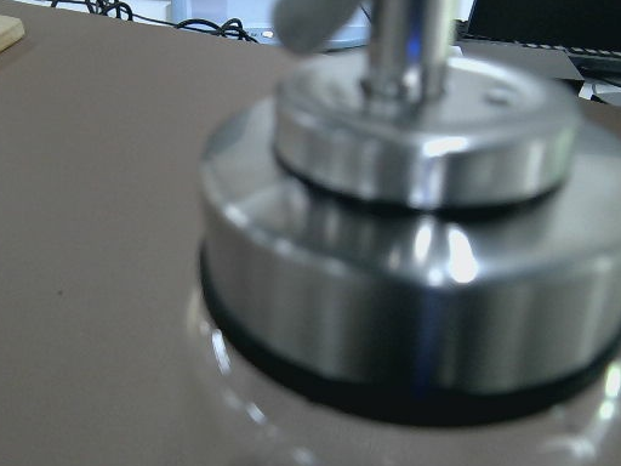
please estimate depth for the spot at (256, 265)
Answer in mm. From where the picture was taken, the spot at (256, 265) is about 261 mm away.
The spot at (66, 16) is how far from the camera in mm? The spot at (66, 16) has a depth from the camera of 553 mm.
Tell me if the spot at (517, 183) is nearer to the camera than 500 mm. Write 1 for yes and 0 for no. 1
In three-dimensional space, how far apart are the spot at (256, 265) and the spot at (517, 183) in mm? The actual distance between the spot at (256, 265) and the spot at (517, 183) is close to 166 mm.
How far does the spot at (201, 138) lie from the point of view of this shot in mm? From where the picture was taken, the spot at (201, 138) is about 414 mm away.
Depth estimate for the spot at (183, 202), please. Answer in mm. The depth of the spot at (183, 202) is 359 mm.
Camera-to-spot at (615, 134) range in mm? Relative to the camera, the spot at (615, 134) sits at a depth of 473 mm.
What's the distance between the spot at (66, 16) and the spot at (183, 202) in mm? The straight-line distance between the spot at (66, 16) and the spot at (183, 202) is 321 mm.
